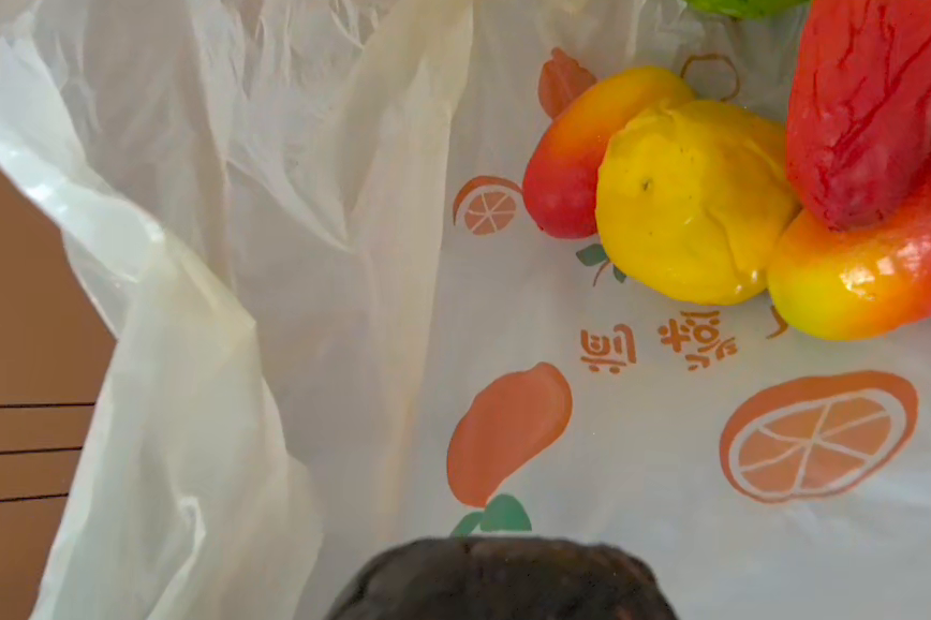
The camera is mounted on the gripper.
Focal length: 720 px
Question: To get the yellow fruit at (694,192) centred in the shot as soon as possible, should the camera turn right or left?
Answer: right

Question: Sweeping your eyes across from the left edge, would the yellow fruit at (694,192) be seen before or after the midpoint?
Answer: after

